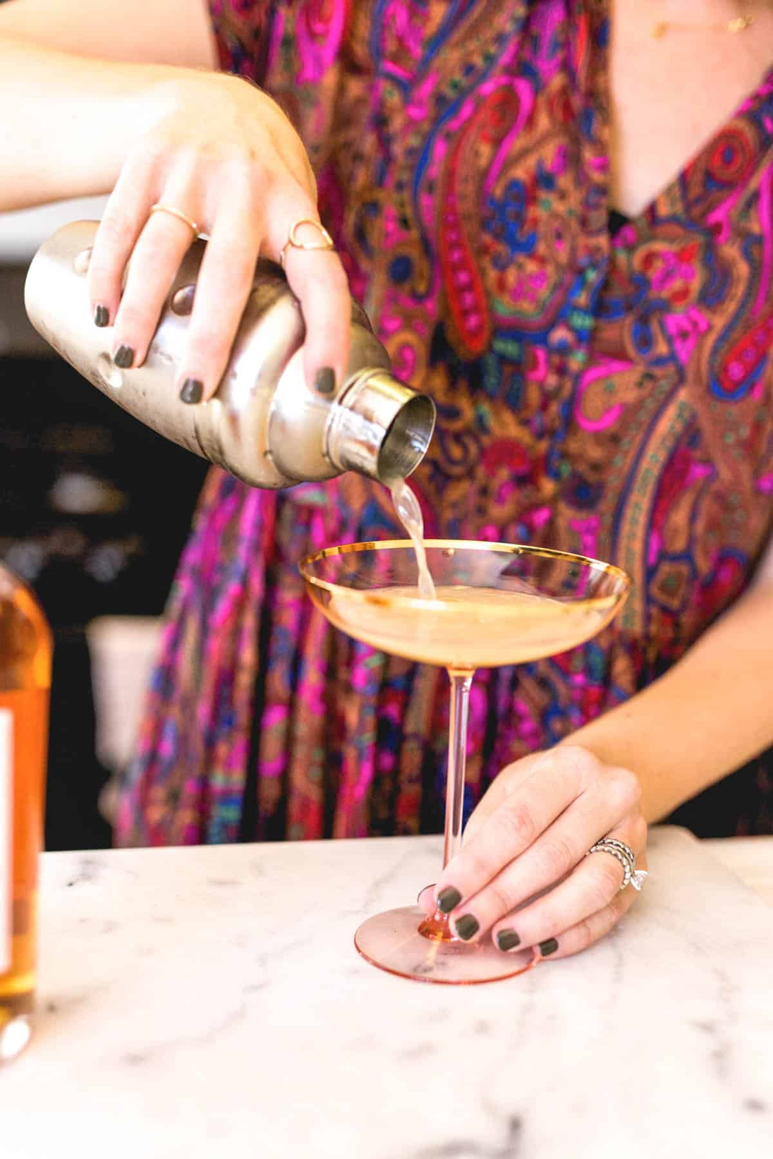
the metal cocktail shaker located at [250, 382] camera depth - 60 cm
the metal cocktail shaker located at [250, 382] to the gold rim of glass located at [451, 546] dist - 12 cm
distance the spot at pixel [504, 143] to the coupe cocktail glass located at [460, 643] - 32 cm
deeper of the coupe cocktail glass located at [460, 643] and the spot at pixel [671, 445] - the spot at pixel [671, 445]
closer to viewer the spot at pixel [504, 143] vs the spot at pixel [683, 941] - the spot at pixel [683, 941]
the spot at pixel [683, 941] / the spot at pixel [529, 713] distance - 25 cm
